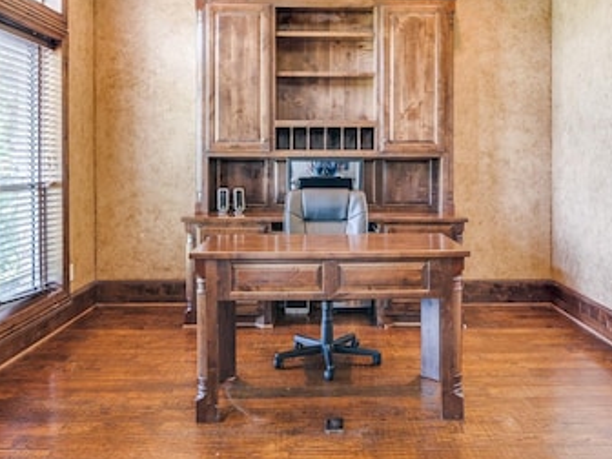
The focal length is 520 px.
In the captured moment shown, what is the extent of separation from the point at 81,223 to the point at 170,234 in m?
0.67

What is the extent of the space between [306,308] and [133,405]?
1653 millimetres

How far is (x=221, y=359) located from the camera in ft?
9.44

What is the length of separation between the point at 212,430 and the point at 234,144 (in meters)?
2.19

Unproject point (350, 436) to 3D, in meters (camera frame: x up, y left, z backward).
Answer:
(-0.88, -0.20, -2.36)

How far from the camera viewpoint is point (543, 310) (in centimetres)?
415

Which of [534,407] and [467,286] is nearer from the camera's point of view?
[534,407]

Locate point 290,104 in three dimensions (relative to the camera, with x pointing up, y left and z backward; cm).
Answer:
(105, 12, -430)

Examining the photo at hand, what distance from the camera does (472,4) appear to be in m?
4.09

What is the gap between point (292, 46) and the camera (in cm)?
423

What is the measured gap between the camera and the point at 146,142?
14.2 feet

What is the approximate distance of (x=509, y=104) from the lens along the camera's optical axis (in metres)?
4.18

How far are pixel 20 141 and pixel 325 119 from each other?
216cm

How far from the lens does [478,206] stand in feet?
14.1

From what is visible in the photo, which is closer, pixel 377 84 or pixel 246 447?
pixel 246 447

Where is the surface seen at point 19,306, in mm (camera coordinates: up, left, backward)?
(-462, 1779, -3444)

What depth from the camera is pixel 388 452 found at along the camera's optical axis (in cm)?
223

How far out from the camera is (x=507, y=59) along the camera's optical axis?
4.14m

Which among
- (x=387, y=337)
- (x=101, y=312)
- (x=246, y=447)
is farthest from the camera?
(x=101, y=312)

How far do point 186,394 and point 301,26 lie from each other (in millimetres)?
2920

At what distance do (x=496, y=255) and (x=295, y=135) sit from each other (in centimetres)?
194

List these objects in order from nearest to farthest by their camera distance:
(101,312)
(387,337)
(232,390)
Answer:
(232,390), (387,337), (101,312)

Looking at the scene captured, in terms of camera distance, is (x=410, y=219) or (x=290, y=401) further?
(x=410, y=219)
